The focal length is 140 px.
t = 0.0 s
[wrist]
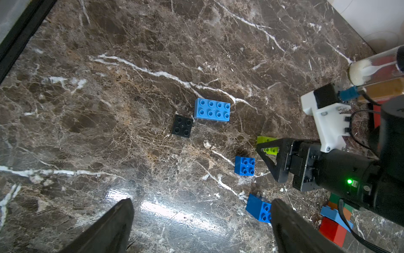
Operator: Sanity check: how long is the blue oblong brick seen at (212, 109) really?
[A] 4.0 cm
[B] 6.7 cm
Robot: [B]
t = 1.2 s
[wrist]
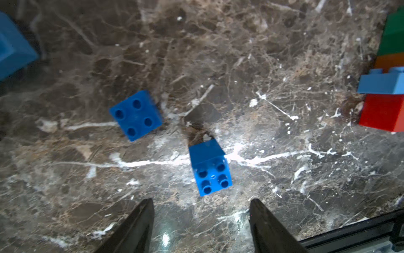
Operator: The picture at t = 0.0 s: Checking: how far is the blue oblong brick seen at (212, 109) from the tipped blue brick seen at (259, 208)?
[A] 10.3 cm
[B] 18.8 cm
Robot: [B]
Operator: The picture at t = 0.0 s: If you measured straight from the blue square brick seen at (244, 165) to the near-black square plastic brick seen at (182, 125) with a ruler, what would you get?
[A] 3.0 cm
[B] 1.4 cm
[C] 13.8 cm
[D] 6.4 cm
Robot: [C]
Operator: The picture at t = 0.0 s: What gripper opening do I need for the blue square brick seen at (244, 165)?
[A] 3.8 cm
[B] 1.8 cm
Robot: [A]
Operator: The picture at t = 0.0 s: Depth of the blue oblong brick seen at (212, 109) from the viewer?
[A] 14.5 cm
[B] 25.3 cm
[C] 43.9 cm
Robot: [B]
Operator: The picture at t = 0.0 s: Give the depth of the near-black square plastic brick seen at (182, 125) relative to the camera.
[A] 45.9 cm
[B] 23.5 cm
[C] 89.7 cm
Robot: [B]
